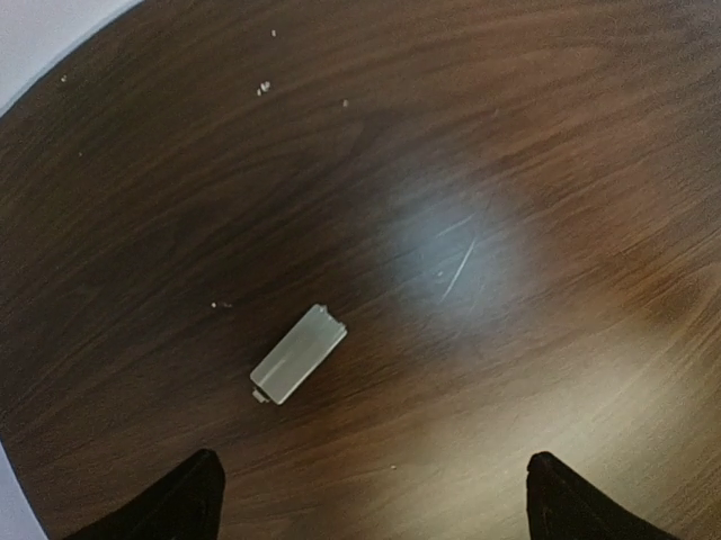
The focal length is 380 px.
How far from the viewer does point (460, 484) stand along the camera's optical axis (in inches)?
7.70

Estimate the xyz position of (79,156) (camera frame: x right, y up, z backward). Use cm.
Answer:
(-22.4, 9.6, -22.2)

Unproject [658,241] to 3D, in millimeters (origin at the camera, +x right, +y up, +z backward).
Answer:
(191, 26, -201)

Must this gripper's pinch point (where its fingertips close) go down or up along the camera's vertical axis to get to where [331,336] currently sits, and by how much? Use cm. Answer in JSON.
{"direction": "up", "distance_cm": 2.3}

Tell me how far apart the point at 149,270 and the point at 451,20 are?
26.2cm

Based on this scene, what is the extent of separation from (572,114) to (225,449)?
0.30 metres

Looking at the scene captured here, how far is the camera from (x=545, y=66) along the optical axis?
0.21 meters

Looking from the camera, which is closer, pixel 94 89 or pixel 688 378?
pixel 688 378

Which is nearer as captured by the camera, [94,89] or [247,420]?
[247,420]

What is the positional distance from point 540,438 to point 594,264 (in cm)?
10.8

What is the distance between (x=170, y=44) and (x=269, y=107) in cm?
11.7

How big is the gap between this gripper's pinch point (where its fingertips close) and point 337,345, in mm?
114

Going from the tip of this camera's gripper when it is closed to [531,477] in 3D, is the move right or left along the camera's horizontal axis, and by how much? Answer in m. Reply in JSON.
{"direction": "right", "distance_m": 0.044}

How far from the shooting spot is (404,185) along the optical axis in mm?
209

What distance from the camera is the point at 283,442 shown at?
202 millimetres

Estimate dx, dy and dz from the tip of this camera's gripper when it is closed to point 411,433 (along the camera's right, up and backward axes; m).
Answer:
(0.022, -0.032, -0.106)

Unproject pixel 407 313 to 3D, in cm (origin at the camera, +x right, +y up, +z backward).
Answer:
(2.0, -1.7, -20.4)

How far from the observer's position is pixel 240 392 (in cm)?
20.5

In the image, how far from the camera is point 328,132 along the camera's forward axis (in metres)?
0.21

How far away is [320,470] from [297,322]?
8.8 cm

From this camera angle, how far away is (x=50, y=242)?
21.8 cm

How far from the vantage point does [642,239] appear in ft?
0.66

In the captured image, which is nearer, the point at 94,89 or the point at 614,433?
the point at 614,433

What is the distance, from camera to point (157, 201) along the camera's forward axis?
0.707ft

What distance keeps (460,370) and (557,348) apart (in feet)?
0.20
